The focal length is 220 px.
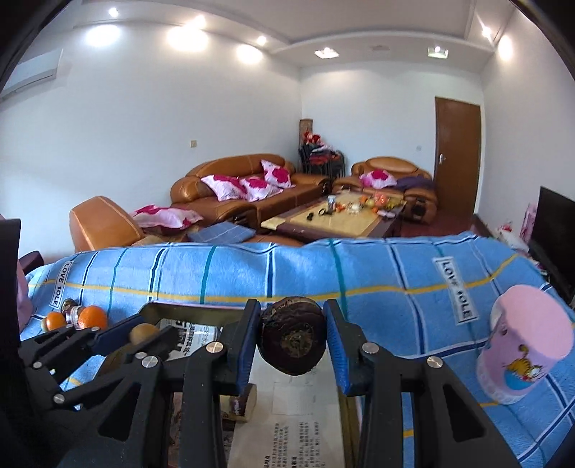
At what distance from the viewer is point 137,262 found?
0.26 metres

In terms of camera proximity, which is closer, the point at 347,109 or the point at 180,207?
the point at 180,207

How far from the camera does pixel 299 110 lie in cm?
380.6

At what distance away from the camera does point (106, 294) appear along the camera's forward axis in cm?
23.3

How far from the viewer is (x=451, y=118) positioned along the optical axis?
100.06 inches

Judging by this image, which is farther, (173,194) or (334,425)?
(173,194)

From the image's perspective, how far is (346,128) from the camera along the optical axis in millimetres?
3600

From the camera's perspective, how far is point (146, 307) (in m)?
0.19

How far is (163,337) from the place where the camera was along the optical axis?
116mm

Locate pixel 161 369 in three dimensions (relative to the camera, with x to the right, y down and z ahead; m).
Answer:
(-0.047, 0.045, 0.062)

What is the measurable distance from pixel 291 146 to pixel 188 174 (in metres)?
2.25

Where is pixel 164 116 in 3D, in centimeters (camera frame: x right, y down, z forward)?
(-139.1, -146.5, 185.0)

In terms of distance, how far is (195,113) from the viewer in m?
2.16

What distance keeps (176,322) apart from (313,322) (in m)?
0.18

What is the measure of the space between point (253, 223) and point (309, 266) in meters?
1.86

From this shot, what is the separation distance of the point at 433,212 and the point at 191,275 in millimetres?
3054

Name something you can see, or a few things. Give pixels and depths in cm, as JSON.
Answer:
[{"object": "dark purple fruit", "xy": [294, 334], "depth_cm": 10.1}]

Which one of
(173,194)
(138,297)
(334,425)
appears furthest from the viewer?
(173,194)
